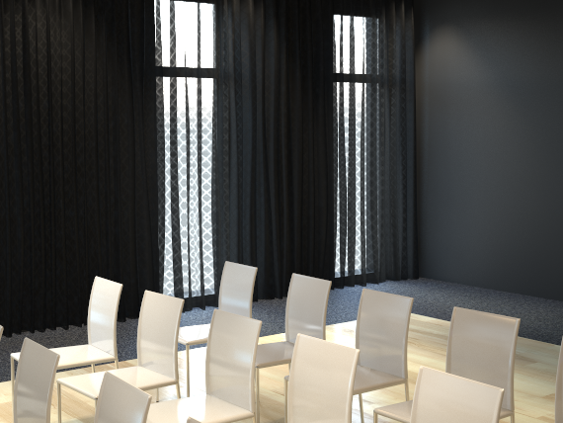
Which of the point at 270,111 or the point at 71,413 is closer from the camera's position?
the point at 71,413

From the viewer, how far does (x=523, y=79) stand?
363 inches

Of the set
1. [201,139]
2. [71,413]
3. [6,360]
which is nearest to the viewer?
[71,413]

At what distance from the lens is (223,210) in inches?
338

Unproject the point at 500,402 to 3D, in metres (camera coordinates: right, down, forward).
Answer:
(0.71, 0.63, 2.94)

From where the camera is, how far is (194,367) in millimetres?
6496

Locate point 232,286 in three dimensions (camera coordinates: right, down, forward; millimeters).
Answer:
(-322, 489, 5751)

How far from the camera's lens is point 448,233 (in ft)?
33.3

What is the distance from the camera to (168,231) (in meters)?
8.29

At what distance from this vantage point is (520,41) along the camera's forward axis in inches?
363

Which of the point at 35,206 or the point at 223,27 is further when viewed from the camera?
the point at 223,27

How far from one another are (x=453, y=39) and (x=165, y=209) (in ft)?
12.9

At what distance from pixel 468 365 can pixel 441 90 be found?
20.7ft

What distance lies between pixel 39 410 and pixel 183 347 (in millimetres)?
3675

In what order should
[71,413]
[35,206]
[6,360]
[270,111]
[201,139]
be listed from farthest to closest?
[270,111], [201,139], [35,206], [6,360], [71,413]

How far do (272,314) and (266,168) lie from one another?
4.90ft

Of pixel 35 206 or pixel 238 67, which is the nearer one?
pixel 35 206

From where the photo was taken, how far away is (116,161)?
25.7 ft

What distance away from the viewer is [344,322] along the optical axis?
26.4 ft

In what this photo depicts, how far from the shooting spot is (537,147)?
9.13 meters

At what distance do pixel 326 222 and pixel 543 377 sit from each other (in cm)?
351

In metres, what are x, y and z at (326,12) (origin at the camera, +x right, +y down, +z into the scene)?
(0.47, -2.11, 9.30)

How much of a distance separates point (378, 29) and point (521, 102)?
1.74 meters
